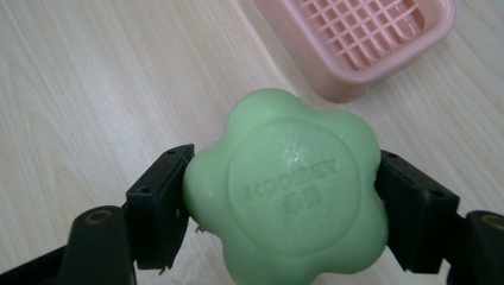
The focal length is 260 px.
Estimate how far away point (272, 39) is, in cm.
17.9
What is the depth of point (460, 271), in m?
0.06
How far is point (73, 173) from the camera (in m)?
0.17
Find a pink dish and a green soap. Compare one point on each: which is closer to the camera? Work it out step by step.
Pink dish: at (351, 39), depth ≈ 17.1 cm
Green soap: at (281, 195), depth ≈ 6.7 cm
Comparison: 6.7 < 17.1
Closer to the camera: green soap
